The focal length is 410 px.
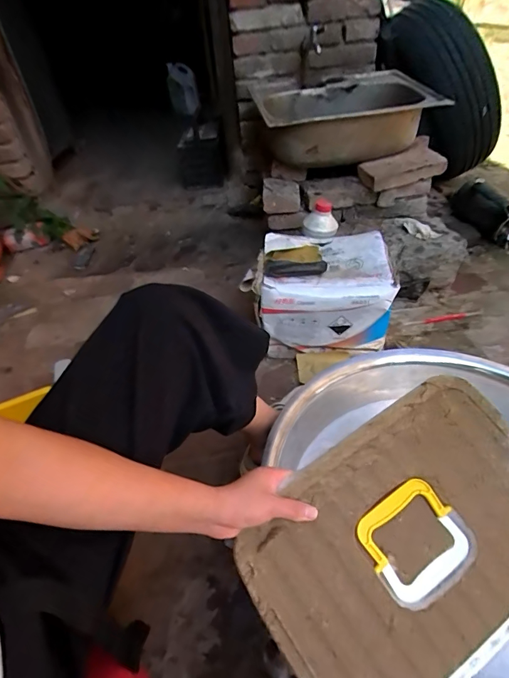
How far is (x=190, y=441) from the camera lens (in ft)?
2.948

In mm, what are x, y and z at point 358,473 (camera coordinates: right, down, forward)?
(128, 165, 505)

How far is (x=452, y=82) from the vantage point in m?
1.462

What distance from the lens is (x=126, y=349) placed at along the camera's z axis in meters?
0.485

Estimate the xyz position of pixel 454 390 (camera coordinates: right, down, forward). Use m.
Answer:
(0.260, 0.067, 0.535)

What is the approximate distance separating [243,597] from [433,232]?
1.018 meters

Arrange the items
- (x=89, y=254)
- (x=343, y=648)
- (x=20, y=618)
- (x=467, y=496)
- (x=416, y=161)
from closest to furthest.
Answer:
1. (x=20, y=618)
2. (x=343, y=648)
3. (x=467, y=496)
4. (x=416, y=161)
5. (x=89, y=254)

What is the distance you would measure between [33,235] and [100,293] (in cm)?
48.4

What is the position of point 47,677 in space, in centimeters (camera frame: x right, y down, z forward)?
(-16.0, 26.1, 31.8)

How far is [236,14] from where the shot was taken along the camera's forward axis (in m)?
1.348

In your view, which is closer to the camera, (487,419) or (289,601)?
(289,601)

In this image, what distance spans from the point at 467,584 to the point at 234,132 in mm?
1626

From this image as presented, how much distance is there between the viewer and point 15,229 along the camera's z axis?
1.635 m

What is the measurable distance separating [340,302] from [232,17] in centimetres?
111.0

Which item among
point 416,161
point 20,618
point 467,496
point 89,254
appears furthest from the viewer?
point 89,254

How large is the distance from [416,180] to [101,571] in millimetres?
1234

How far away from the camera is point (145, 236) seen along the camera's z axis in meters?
1.650

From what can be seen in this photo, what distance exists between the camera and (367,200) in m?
1.256

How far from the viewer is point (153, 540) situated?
786 millimetres

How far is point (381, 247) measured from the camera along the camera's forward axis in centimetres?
100.8

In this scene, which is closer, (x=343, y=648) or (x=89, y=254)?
(x=343, y=648)

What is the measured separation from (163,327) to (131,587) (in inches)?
20.35
